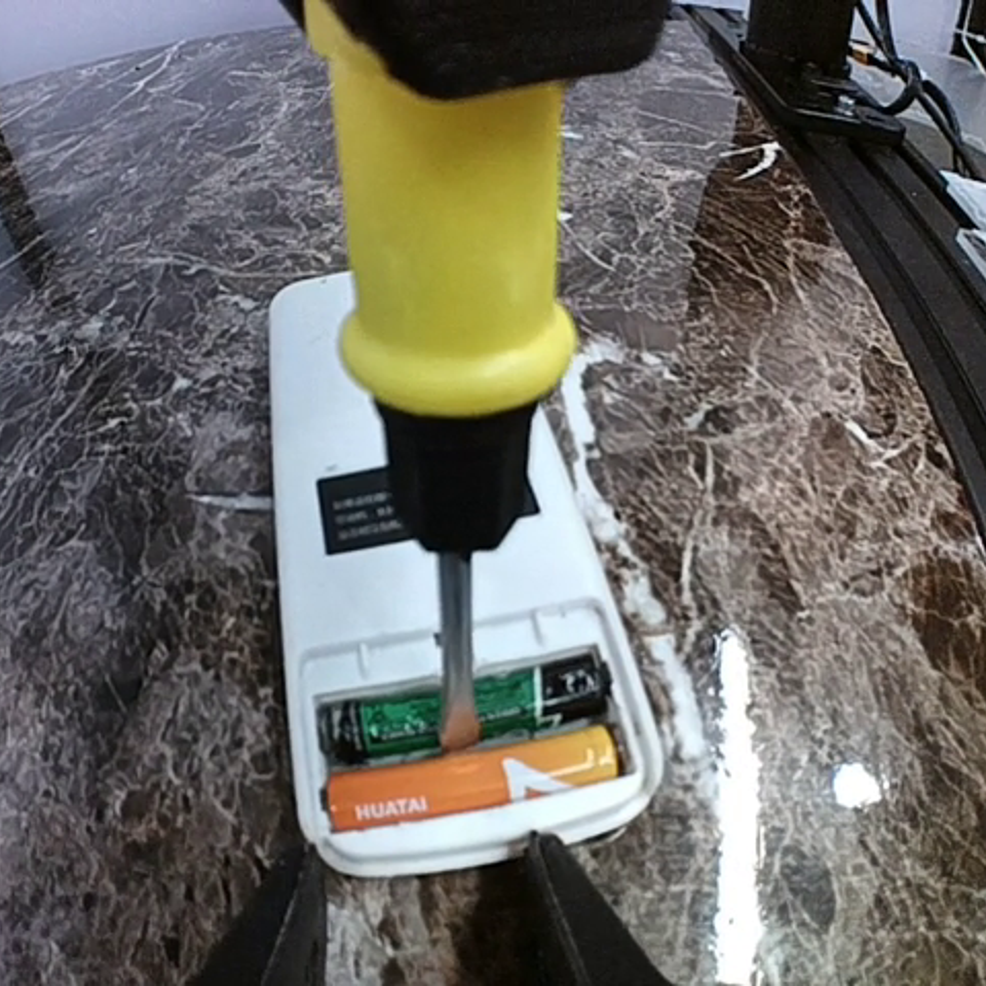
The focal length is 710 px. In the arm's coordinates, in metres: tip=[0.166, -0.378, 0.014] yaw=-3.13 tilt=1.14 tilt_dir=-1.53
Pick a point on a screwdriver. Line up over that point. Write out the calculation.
Screwdriver: at (450, 229)
Spot straight below the gripper: (424, 869)
Error right in the picture ≈ 0.008 m
Error up in the picture ≈ 0.021 m
Picture right, in the arm's axes = (cos(yaw), sin(yaw)) = (cos(-3.13), sin(-3.13)) = (-1.000, -0.012)
Picture up, in the arm's axes = (-sin(yaw), cos(yaw)) = (0.012, -1.000)
Move = error right · picture right + error up · picture up = 0.008 · (-1.000, -0.012) + 0.021 · (0.012, -1.000) = (-0.008, -0.021) m
Goal = tip + move = (0.166, -0.378) + (-0.008, -0.021) = (0.158, -0.399) m
Distance to move = √((-0.008)² + (-0.021)²) = 0.022 m
Lined up before moving (within 0.02 m)? 0.022 ≥ 0.02, so no
